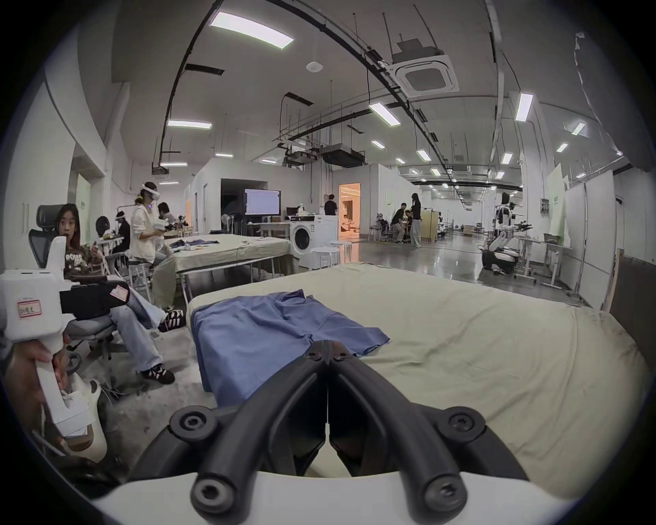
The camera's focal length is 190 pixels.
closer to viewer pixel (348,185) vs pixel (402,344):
Pixel (402,344)
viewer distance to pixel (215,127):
227.4 inches
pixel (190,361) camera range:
35.1 inches
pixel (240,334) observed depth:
18.2 inches
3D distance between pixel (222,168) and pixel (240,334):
280.5 inches
